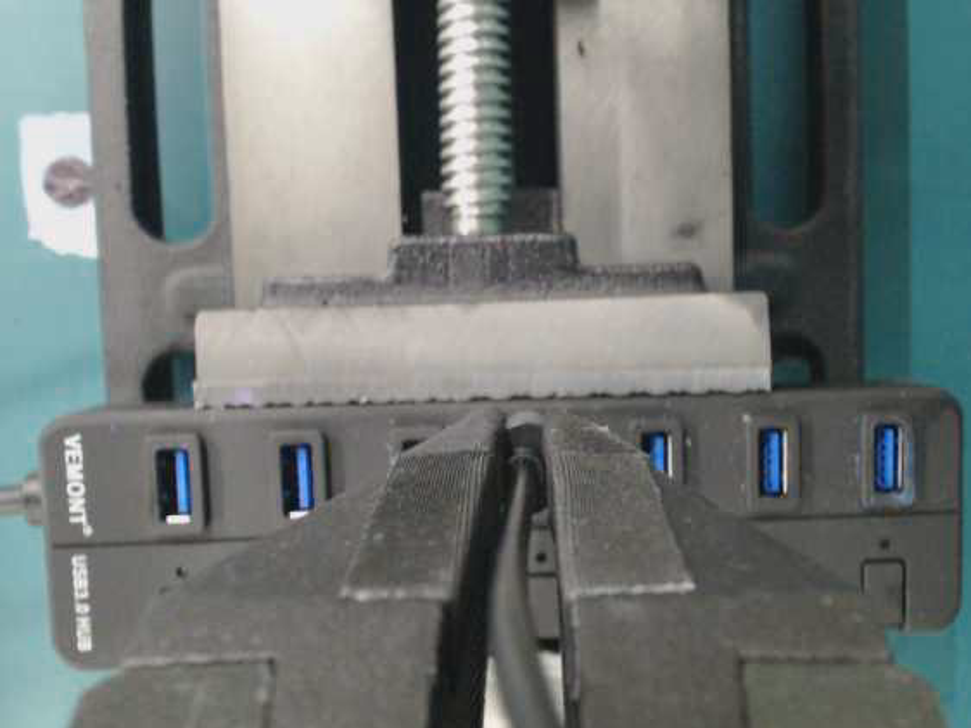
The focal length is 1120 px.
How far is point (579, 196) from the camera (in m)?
0.204
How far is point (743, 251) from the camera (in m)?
0.226
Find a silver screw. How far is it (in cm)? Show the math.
Position in the image: (482, 108)
Edges: (439, 118), (508, 117)
Size in the image = sqrt((508 - 439)**2 + (118 - 117)**2) = 69 px
Actual size ~ 1.2 cm
Depth = focal length * actual size / size in the image = 1120 * 1.2 / 69 = 19.5 cm
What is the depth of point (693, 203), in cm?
20.6
